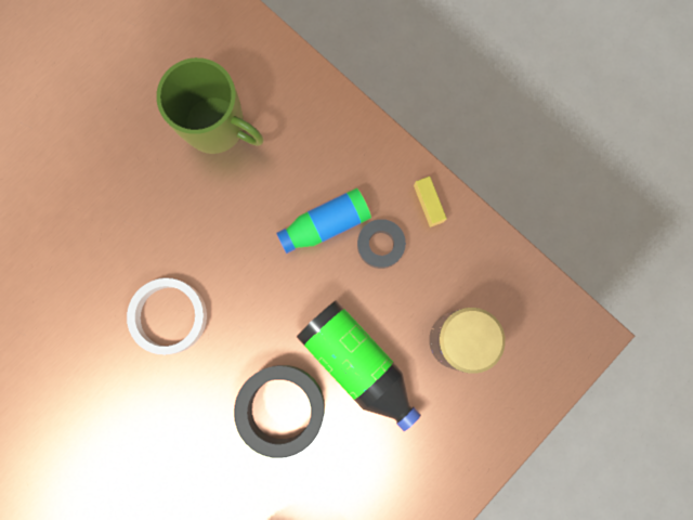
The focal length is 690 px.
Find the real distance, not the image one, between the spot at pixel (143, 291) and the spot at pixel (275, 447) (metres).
0.255
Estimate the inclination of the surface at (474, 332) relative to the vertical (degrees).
90
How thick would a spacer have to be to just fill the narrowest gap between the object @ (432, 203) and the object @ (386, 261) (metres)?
0.038
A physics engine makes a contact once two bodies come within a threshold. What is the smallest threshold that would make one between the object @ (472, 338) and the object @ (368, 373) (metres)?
0.046
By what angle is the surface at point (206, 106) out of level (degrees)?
1
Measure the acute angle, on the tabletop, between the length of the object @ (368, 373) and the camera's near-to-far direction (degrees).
42
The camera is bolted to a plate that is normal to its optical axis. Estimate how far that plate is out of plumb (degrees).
83
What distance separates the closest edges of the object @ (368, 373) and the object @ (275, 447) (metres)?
0.020
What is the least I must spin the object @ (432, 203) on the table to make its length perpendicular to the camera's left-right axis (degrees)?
20
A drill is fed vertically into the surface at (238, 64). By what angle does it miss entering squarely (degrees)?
0
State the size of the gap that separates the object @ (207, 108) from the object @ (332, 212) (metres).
0.101
